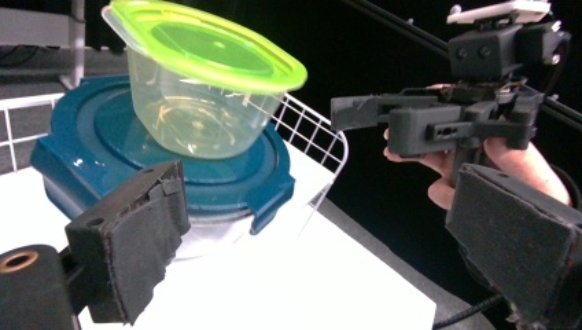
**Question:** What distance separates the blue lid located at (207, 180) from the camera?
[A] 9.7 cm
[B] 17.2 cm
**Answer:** B

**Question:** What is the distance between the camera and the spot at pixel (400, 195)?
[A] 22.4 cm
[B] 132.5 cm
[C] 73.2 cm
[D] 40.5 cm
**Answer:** B

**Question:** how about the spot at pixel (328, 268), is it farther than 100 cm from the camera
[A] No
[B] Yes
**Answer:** A

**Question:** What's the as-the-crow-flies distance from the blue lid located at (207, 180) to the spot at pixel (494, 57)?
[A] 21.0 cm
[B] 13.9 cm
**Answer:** A

